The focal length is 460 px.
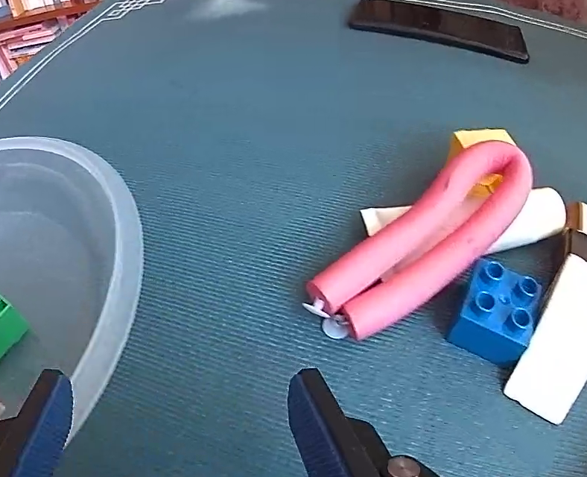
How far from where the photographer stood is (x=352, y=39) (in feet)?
1.182

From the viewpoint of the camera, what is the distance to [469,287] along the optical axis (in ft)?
0.550

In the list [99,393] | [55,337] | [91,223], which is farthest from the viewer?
[91,223]

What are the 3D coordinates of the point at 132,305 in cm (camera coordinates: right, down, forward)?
(-5.5, 2.3, 14.8)

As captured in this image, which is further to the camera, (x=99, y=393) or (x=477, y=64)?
(x=477, y=64)

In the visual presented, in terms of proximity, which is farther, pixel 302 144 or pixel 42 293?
pixel 302 144

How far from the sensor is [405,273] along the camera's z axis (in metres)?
0.172

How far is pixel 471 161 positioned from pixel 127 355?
6.49 inches

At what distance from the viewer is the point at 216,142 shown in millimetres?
266

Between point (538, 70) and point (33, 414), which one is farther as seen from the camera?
point (538, 70)

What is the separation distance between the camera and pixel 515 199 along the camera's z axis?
174 millimetres

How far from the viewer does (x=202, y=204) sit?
0.751ft

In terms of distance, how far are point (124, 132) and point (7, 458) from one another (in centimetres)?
24.8

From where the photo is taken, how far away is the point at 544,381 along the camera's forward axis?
0.492ft

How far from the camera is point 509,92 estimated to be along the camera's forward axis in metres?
0.303

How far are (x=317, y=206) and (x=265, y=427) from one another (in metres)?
0.112

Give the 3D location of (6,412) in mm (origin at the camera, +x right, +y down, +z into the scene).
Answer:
(-111, 70, 145)

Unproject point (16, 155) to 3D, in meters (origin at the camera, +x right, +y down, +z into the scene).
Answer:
(-0.149, -0.048, 0.215)

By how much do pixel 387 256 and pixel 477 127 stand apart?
0.487 feet

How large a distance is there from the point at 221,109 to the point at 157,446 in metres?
0.215

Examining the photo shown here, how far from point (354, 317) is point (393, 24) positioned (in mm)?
302

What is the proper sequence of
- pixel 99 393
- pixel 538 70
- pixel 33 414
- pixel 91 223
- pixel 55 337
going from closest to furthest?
pixel 33 414
pixel 99 393
pixel 55 337
pixel 91 223
pixel 538 70

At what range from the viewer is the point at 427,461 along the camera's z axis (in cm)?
14.2
